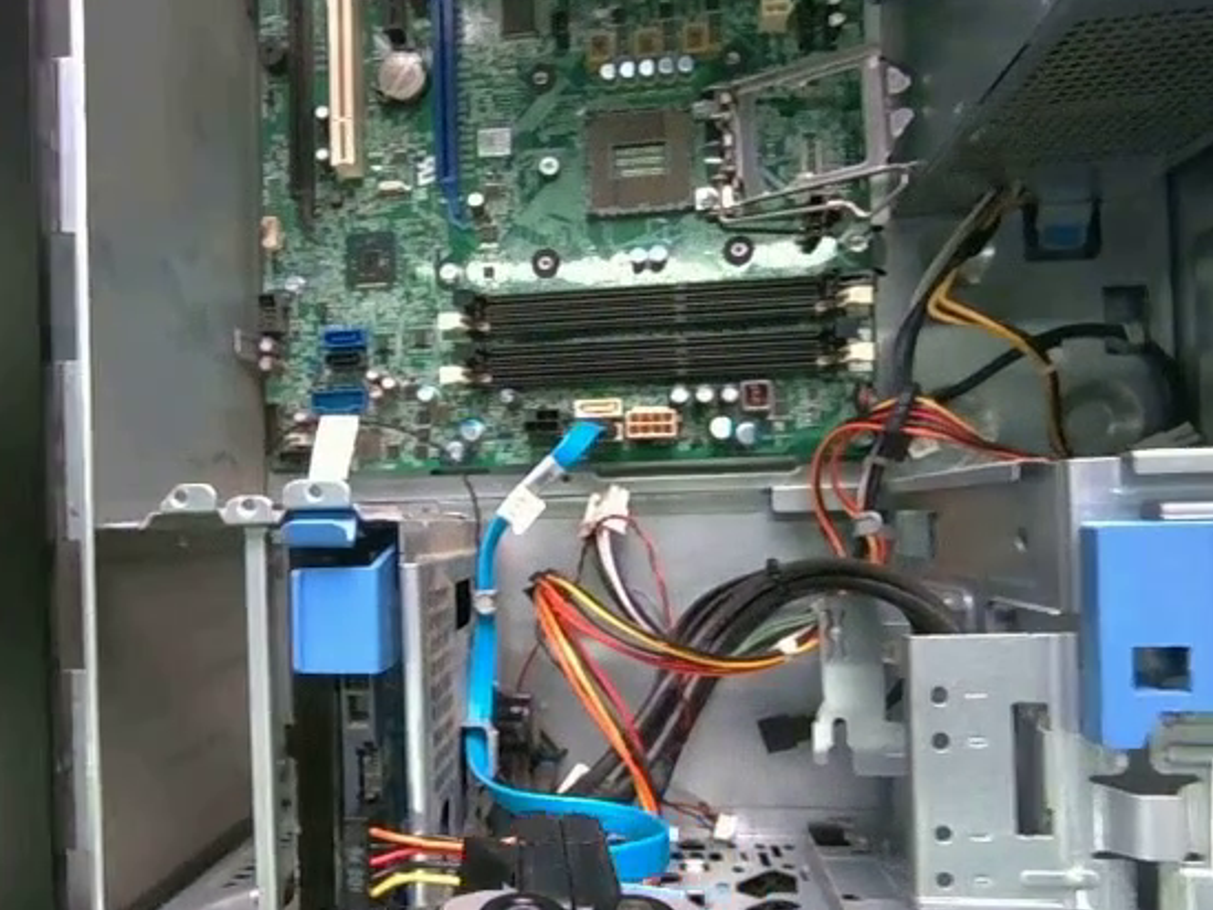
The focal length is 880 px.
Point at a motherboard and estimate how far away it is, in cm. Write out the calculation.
Position in the image: (566, 193)
Edge pixels: (264, 221), (873, 221)
Size in the image = 873 - 264 = 609 px
Physical size: about 24.2 cm
Depth = focal length * physical size / size in the image = 880 * 24.2 / 609 = 35.0 cm
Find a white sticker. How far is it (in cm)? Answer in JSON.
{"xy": [330, 462], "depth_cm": 29.8}
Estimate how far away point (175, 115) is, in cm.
31.0
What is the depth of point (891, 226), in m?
0.34
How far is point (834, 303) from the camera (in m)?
0.32
